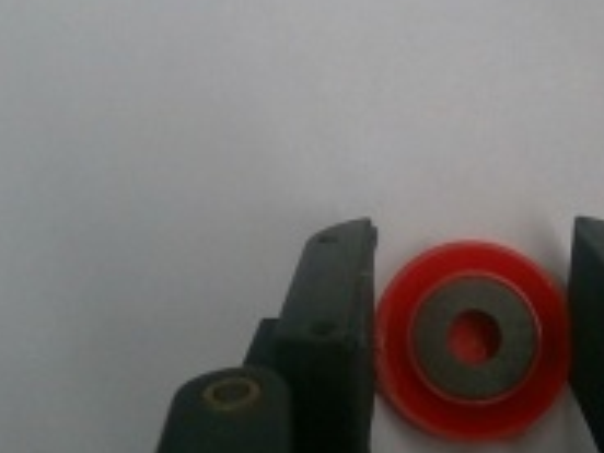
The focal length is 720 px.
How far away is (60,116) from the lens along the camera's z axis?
5.21 inches

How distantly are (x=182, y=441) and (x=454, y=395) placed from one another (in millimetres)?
48

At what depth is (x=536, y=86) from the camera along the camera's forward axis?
118mm

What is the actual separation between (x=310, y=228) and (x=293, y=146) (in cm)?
1.5

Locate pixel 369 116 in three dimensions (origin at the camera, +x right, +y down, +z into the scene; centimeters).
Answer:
(1.2, -1.9, 12.2)

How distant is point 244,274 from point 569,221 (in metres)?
0.053

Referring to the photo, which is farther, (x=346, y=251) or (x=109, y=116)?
(x=109, y=116)

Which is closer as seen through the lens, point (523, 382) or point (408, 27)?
point (523, 382)

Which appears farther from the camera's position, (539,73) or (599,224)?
(539,73)

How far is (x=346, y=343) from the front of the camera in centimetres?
7.0

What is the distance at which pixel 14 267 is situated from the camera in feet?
0.413

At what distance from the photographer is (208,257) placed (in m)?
0.120

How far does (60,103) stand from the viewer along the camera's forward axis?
133 mm

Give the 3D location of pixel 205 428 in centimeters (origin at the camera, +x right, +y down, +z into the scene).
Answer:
(-0.8, 1.8, 6.5)

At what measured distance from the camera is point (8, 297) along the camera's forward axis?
4.90 inches

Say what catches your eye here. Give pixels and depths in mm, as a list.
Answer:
- small red disc (471,339): 102 mm

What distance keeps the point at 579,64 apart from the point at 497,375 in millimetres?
56

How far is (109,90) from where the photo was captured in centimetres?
13.2
